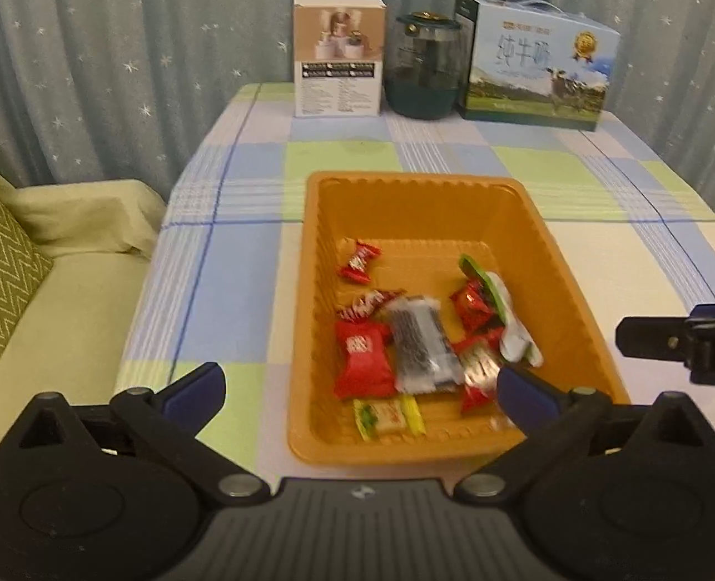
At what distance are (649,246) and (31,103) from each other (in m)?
1.256

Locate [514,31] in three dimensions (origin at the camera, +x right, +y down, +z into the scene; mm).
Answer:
(242, -396, 517)

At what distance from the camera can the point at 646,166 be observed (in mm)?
574

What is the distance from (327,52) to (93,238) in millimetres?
697

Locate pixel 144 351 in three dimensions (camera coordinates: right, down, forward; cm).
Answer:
(-17.9, 5.3, 31.5)

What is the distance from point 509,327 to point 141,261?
816 millimetres

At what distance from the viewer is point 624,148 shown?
0.615m

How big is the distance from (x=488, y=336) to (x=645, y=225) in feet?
1.153

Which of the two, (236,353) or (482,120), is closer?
(236,353)

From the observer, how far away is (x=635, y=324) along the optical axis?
0.155m

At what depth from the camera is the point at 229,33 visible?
0.687 meters

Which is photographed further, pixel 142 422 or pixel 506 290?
pixel 506 290

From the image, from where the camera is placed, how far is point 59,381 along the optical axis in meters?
0.627

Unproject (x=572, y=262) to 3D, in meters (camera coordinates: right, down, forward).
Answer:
(0.232, -0.028, 0.407)

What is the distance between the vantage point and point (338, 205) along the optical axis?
0.390 m

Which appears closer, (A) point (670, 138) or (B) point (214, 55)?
(B) point (214, 55)

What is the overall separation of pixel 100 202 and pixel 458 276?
0.790 m

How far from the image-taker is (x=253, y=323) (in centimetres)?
34.2

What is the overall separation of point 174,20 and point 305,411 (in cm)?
81.7

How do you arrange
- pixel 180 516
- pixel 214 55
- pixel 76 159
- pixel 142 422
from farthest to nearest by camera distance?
pixel 76 159 > pixel 214 55 > pixel 142 422 > pixel 180 516

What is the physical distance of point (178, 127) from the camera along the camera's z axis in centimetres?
83.4

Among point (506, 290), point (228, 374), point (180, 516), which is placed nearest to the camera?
point (180, 516)

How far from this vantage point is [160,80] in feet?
2.446
